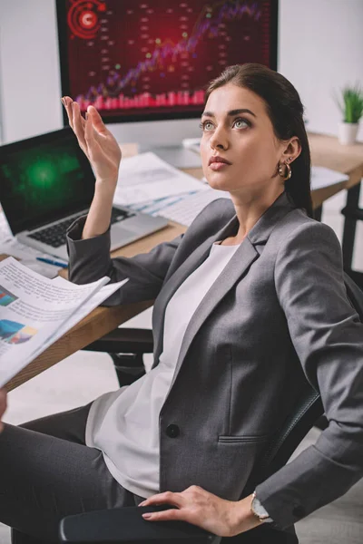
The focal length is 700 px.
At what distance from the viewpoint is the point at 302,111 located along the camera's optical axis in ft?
4.16

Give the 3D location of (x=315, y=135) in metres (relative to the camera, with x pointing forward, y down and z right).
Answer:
(2.86, -0.56, 0.55)

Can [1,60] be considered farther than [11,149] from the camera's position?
Yes

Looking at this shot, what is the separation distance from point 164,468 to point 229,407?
161mm

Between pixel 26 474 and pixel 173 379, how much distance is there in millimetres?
318

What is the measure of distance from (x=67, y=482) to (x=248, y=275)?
49 cm

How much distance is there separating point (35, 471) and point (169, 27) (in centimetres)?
153

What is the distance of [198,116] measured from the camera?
2.41 meters

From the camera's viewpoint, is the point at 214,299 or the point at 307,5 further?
the point at 307,5

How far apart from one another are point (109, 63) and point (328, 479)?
1.58m

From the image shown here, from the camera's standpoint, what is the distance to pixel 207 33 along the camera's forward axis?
231cm

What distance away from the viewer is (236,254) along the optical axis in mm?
1240

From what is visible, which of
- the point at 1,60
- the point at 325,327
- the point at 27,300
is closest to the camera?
the point at 325,327

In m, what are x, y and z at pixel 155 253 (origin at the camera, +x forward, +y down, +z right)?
(1.55, -0.04, -0.06)

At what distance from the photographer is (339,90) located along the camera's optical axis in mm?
3678

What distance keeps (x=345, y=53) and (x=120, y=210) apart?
2.23 m

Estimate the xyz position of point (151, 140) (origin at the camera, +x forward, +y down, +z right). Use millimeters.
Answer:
(2387, -448, -104)

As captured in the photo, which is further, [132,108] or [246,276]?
[132,108]

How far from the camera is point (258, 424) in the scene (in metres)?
1.14

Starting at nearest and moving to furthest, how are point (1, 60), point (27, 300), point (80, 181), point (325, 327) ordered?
point (325, 327) < point (27, 300) < point (80, 181) < point (1, 60)

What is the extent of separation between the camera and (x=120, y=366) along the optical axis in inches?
61.6

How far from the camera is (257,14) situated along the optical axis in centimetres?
236

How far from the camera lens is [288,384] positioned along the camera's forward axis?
1157mm
